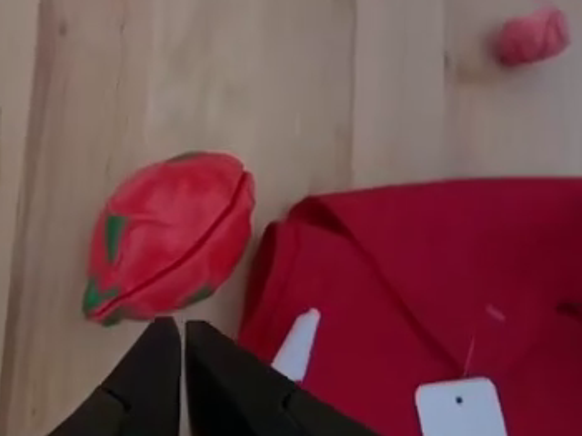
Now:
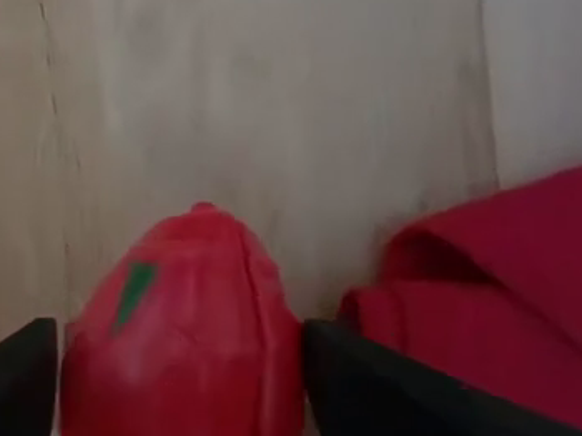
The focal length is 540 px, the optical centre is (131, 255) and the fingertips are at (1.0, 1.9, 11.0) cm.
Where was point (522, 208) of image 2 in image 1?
[368, 202]
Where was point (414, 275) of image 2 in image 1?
[309, 222]
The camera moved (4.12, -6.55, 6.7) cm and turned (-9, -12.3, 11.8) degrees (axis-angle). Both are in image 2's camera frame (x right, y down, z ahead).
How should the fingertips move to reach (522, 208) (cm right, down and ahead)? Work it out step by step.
In image 1: (368, 202)
Lens distortion: small
With the camera's turn undone = (368, 202) rotated by (9, 12.3, -11.8) degrees = (507, 32)
Parallax in y = 32 − 208 = -176 px
Pixels from centre = 32 − 255 = -223 px
Depth = (focal length × move down − pixels from centre × move ahead) / parallax = (540 × (-6.55) − (-223) × 6.7) / (-176) = (-3537 − (-1494.1)) / (-176) = -2042.9 / (-176) = 11.6 cm
Right of the camera = (x − centre x) × depth / focal length = (522 − 131) × 11.6 / 540 = 8.4 cm
Down from the camera = (y − centre y) × depth / focal length = (208 − 255) × 11.6 / 540 = -1.0 cm
From the fingertips = (right, down, depth) − fingertips = (8.4, -1.0, 11.6) − (1.0, 1.9, 11.0) = (7.4, -2.9, 0.6) cm
Is that point where the fingertips would close? no
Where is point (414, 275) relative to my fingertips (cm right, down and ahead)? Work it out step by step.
In image 1: (309, 222)
Lens distortion: small
With the camera's turn undone = (309, 222) rotated by (9, 12.3, -11.8) degrees = (435, 74)
Parallax in y = 74 − 275 = -201 px
Pixels from centre = 74 − 255 = -181 px
Depth = (focal length × move down − pixels from centre × move ahead) / parallax = (540 × (-6.55) − (-181) × 6.7) / (-201) = (-3537 − (-1212.7)) / (-201) = -2324.3 / (-201) = 11.6 cm
Right of the camera = (x − centre x) × depth / focal length = (414 − 131) × 11.6 / 540 = 6.1 cm
Down from the camera = (y − centre y) × depth / focal length = (275 − 255) × 11.6 / 540 = 0.4 cm
From the fingertips = (right, down, depth) − fingertips = (6.1, 0.4, 11.6) − (1.0, 1.9, 11.0) = (5.1, -1.5, 0.6) cm
Is that point where the fingertips would close? no
